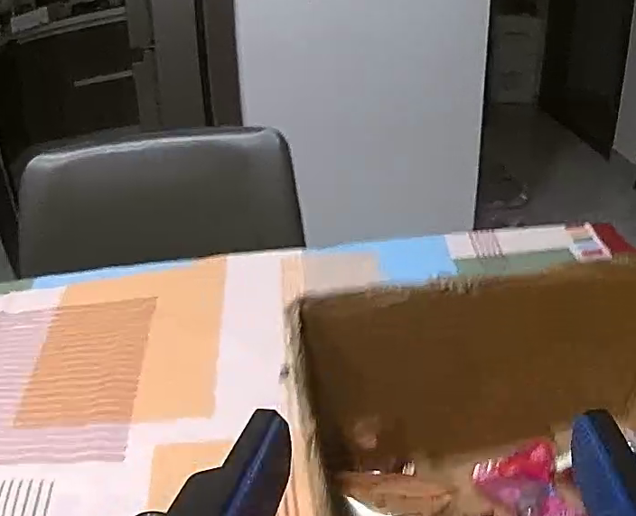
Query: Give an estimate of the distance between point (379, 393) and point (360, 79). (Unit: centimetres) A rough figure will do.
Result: ~108cm
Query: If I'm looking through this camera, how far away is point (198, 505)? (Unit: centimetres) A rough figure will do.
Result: ~9cm
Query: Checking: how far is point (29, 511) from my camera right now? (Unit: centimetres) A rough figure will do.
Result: ~34cm
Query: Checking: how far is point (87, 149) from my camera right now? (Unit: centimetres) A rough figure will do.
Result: ~65cm
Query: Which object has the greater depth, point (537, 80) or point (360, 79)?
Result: point (537, 80)
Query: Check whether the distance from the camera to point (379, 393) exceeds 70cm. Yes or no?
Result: no
